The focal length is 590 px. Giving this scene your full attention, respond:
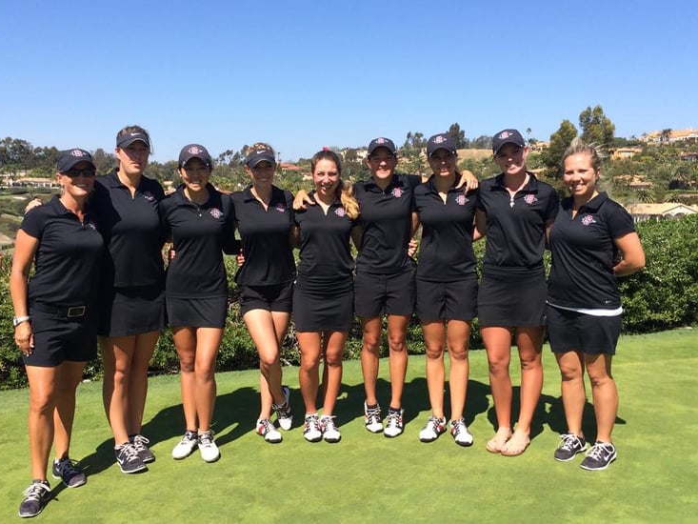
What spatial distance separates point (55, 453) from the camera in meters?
4.16

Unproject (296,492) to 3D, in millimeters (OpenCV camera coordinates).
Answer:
(-326, 1431, 3672)

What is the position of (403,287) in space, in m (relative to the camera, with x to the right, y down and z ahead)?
(0.42, 0.19, 4.55)

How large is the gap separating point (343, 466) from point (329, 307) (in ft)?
3.86

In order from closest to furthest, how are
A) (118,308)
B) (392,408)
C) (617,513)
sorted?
(617,513) < (118,308) < (392,408)

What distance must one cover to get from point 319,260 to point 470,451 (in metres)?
1.78

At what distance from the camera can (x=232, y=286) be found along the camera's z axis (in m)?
6.86

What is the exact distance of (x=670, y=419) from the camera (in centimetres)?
475

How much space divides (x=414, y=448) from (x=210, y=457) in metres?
1.47

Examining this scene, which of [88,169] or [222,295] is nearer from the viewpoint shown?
[88,169]

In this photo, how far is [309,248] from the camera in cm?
446

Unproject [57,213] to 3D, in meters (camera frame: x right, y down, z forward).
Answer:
(-1.78, -0.29, 3.59)

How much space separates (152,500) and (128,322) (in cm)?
117

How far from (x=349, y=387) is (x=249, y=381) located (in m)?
1.05

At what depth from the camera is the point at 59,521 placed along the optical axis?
3.39 meters

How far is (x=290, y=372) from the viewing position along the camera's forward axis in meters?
6.52

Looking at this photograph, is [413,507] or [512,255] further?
[512,255]

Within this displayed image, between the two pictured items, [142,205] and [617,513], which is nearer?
[617,513]

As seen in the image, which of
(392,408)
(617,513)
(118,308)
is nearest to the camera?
(617,513)

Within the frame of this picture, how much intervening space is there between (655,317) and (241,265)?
6384mm

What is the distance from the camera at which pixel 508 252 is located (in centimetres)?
418

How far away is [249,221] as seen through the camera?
14.3 feet

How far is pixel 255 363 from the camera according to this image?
7.04 meters
